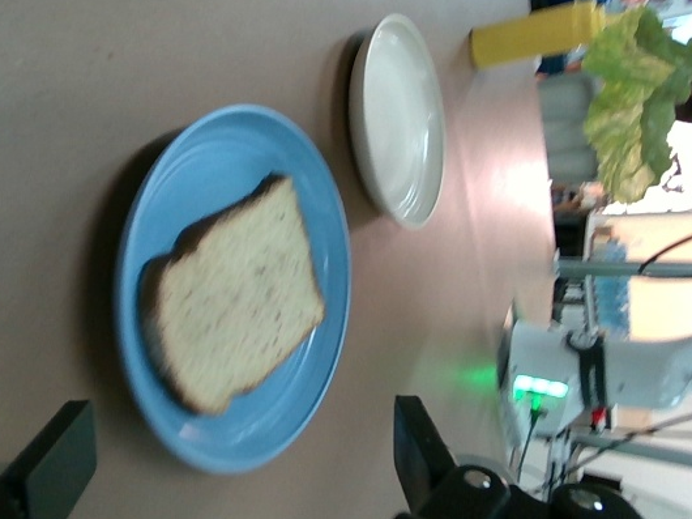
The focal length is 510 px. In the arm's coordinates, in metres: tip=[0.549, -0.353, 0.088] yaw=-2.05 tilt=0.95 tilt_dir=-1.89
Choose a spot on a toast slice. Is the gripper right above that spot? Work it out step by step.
Toast slice: at (230, 302)
Spot straight below the gripper: (78, 367)
Gap right in the picture ≈ 0.078 m
Gap up in the picture ≈ 0.020 m
Picture right, in the arm's axes = (cos(yaw), sin(yaw)) = (cos(-2.05), sin(-2.05)) = (-0.461, -0.887)
Picture up, in the arm's axes = (-sin(yaw), cos(yaw)) = (0.887, -0.461)
Move = gap right × picture right + gap up × picture up = 0.078 × (-0.461, -0.887) + 0.020 × (0.887, -0.461) = (-0.018, -0.078) m
New position = tip + move = (0.549, -0.353) + (-0.018, -0.078) = (0.531, -0.431) m
Length of the move = √((-0.018)² + (-0.078)²) = 0.080 m
Lined up (within 0.02 m)? 0.080 ≥ 0.02, so no
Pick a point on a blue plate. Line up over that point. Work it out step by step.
Blue plate: at (216, 162)
Spot straight below the gripper: (78, 367)
Gap right in the picture ≈ 0.083 m
Gap up in the picture ≈ 0.098 m
Picture right, in the arm's axes = (cos(yaw), sin(yaw)) = (cos(-2.05), sin(-2.05)) = (-0.461, -0.887)
Picture up, in the arm's axes = (-sin(yaw), cos(yaw)) = (0.887, -0.461)
Move = gap right × picture right + gap up × picture up = 0.083 × (-0.461, -0.887) + 0.098 × (0.887, -0.461) = (0.049, -0.119) m
New position = tip + move = (0.549, -0.353) + (0.049, -0.119) = (0.598, -0.472) m
Length of the move = √(0.049² + (-0.119)²) = 0.129 m
Already lined up (within 0.02 m)? 0.129 ≥ 0.02, so no
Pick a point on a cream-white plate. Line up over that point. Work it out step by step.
Cream-white plate: at (396, 117)
Spot straight below the gripper: (78, 367)
Gap right in the picture ≈ 0.356 m
Gap up in the picture ≈ 0.177 m
Picture right, in the arm's axes = (cos(yaw), sin(yaw)) = (cos(-2.05), sin(-2.05)) = (-0.461, -0.887)
Picture up, in the arm's axes = (-sin(yaw), cos(yaw)) = (0.887, -0.461)
Move = gap right × picture right + gap up × picture up = 0.356 × (-0.461, -0.887) + 0.177 × (0.887, -0.461) = (-0.007, -0.397) m
New position = tip + move = (0.549, -0.353) + (-0.007, -0.397) = (0.542, -0.750) m
Length of the move = √((-0.007)² + (-0.397)²) = 0.397 m
Already lined up (within 0.02 m)? 0.397 ≥ 0.02, so no
